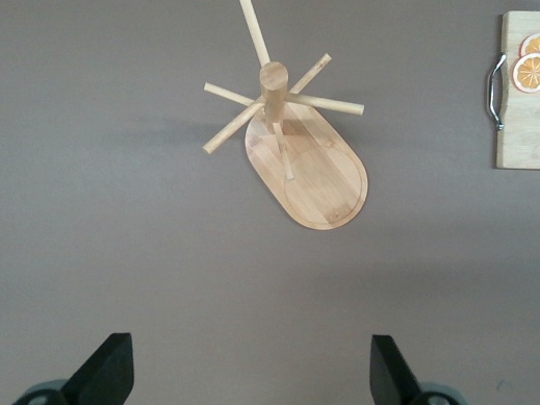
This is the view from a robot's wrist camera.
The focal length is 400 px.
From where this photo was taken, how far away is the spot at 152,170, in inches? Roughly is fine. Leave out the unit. 25
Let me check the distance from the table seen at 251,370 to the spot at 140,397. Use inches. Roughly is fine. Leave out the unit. 7
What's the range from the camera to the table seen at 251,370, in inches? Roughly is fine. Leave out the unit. 25
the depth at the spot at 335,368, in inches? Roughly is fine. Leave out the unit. 25
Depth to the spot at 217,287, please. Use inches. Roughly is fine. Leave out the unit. 25
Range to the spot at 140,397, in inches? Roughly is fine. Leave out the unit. 25
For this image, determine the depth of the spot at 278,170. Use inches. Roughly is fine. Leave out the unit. 24
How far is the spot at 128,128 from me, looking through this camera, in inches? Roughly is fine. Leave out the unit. 25
